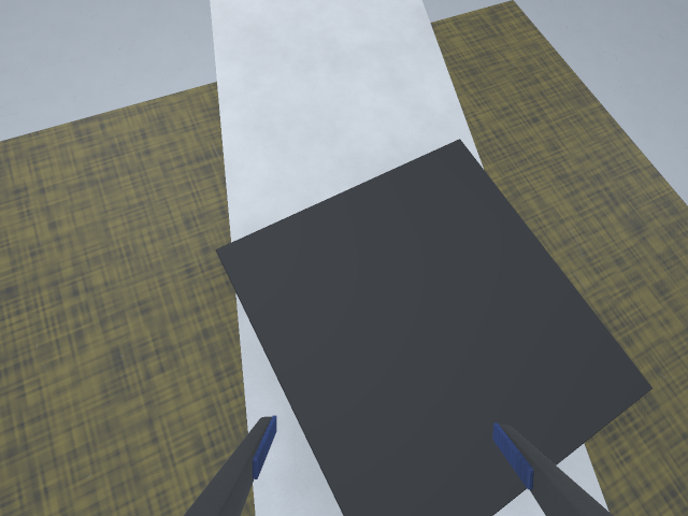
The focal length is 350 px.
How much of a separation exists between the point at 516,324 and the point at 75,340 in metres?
0.28

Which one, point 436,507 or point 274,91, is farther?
point 274,91

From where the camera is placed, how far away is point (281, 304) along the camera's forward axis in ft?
0.71

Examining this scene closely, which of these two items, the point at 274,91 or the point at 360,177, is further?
the point at 274,91

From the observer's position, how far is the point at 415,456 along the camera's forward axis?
0.634 feet

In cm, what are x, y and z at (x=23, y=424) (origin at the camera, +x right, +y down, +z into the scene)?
(-18.3, 9.5, 20.3)

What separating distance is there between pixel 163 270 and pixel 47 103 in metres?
1.17

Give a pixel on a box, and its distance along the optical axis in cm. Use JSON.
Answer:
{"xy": [427, 339], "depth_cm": 21.6}

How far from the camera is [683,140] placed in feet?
3.90

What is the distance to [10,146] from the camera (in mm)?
261

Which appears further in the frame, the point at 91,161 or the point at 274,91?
the point at 274,91

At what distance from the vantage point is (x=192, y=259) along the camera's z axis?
0.24 meters

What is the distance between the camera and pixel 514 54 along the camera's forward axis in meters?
0.34

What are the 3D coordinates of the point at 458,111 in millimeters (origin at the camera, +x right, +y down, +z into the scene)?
(99, -127, 307)

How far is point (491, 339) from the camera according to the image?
0.719ft

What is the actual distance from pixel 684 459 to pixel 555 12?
5.458 feet

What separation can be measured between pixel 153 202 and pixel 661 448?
1.244ft

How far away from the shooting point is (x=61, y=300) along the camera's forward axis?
22.7 centimetres
